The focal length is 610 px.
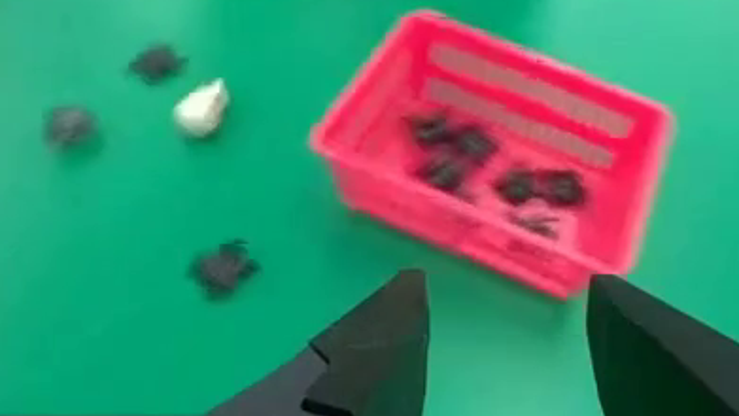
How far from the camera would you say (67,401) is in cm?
27.2

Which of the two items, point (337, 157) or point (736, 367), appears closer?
point (736, 367)

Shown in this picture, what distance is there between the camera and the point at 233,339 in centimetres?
29.0

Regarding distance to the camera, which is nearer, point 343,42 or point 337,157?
point 337,157

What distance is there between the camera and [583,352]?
29.1 cm

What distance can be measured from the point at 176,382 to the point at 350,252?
3.89 inches

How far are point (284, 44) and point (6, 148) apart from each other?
6.50 inches

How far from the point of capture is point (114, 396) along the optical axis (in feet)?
0.899

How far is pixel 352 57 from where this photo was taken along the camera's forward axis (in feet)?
1.322

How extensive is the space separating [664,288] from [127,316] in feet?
0.878

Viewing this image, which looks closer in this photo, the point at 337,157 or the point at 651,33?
the point at 337,157

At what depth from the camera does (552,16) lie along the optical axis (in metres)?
0.440

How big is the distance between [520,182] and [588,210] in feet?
0.137

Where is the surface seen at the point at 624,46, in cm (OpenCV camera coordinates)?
(18.7, -11.9, 42.5)

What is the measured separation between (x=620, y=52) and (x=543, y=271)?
0.722ft

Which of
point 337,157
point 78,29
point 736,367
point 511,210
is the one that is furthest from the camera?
point 78,29

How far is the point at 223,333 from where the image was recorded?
29.2cm

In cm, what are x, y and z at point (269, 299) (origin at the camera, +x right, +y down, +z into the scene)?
(-4.6, 4.4, 30.3)

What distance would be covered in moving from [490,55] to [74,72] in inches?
9.61

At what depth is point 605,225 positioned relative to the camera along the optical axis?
0.307 meters

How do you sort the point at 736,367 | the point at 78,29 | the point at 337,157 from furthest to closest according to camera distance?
the point at 78,29
the point at 337,157
the point at 736,367

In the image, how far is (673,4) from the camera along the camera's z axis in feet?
1.498

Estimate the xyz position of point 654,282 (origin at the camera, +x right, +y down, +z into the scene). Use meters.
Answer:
(0.154, 0.040, 0.315)
